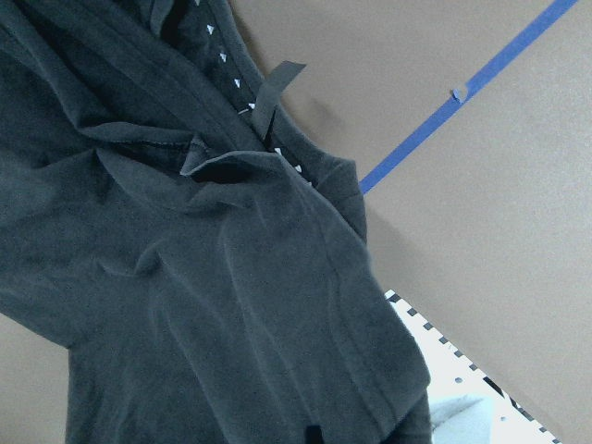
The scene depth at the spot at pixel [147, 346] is 339 mm.
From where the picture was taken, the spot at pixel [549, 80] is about 280 mm away.
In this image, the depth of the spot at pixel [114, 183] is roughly 323 mm.
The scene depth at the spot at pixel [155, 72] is 290 mm.
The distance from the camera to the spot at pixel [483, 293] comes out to 344 mm.
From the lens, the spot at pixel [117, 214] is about 329 mm away.
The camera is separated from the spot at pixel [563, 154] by 297 mm.
